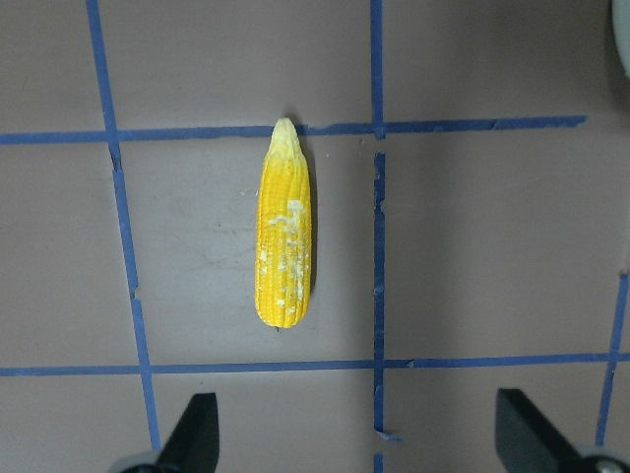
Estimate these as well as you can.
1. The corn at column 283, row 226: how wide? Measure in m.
Roughly 0.046 meters
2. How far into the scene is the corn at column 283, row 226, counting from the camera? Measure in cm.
Roughly 38.2 centimeters
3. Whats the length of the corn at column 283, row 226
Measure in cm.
Roughly 18.1 centimeters
